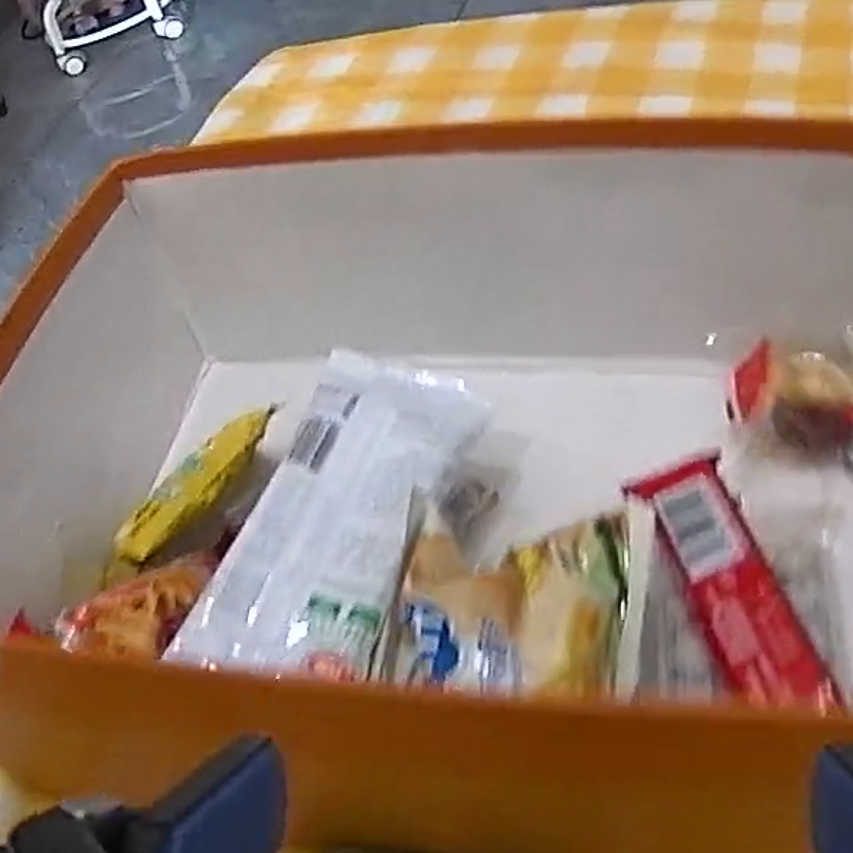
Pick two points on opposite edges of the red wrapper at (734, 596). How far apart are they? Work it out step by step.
Physical size: about 2.6 cm
Endpoints: (693, 617), (774, 576)
Size in pixels = sqrt((774 - 693)^2 + (617 - 576)^2) = 91 px
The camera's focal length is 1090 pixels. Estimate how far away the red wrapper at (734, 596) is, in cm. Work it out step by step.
Depth = focal length * physical size / size in pixels = 1090 * 2.6 / 91 = 31.1 cm
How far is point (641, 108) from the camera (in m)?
0.544
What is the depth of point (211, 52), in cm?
163.4
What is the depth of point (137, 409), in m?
0.406
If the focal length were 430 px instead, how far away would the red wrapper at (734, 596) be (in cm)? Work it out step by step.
Depth = focal length * physical size / size in pixels = 430 * 2.6 / 91 = 12.3 cm
